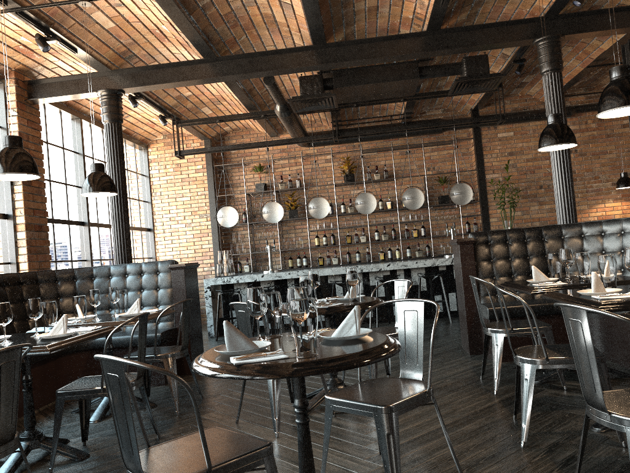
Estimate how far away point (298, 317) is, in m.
2.085
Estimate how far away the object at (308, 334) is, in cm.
251.4
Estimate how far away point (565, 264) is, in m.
4.209
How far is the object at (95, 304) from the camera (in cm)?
439.6
